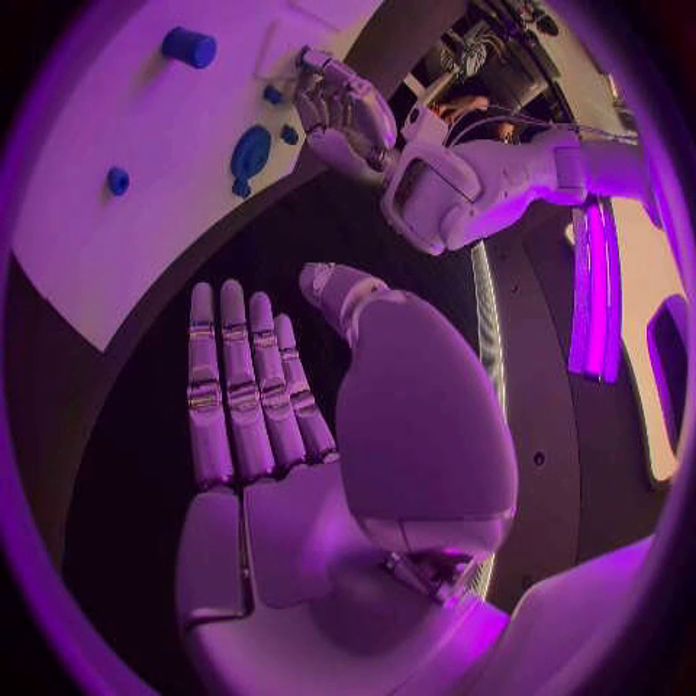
[INFO] depth reading for the spot at <218, 245>: 286 millimetres
[INFO] depth margin the spot at <253, 179> over the spot at <234, 181>: 34 millimetres
[INFO] depth of the spot at <238, 154>: 162 millimetres
[INFO] foreground pick, the spot at <237, 168> vs the spot at <271, 150>: The spot at <237, 168>
